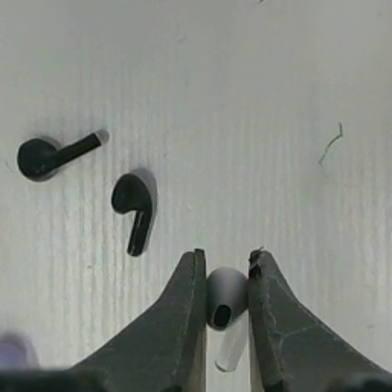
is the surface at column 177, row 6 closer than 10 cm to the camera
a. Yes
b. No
b
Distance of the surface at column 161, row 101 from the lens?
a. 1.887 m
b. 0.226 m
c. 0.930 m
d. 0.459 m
b
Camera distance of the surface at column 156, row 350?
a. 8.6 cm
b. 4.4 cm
a
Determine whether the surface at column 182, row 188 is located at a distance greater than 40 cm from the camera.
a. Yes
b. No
b
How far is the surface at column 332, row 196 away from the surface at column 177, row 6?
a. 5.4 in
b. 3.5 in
b
